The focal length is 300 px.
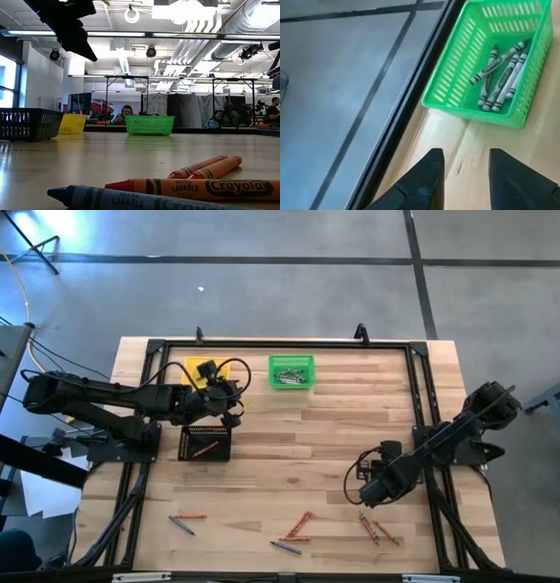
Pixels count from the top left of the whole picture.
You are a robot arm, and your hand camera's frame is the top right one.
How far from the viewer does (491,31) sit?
0.394m

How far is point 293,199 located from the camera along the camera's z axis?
79.51 inches

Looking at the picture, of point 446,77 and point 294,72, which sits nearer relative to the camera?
point 446,77

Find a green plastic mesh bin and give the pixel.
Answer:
(493, 60)

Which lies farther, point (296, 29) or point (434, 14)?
point (296, 29)

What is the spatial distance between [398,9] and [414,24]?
1.087 ft

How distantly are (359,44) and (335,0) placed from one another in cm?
104.0

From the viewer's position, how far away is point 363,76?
2196 mm

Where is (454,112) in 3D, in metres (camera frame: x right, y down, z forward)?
(0.037, 0.008, 0.319)

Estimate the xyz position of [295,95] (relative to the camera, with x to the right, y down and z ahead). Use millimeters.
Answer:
(-1084, -80, 2724)

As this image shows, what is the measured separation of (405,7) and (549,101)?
2.144m

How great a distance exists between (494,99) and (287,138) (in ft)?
7.846

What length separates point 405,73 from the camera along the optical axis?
1.925 metres

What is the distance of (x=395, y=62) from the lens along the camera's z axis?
80.53 inches

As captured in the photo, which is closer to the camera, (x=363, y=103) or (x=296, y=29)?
(x=363, y=103)

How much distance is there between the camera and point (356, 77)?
225.1 centimetres

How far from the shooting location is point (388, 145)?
413 mm

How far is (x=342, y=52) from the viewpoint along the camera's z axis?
257.2 cm
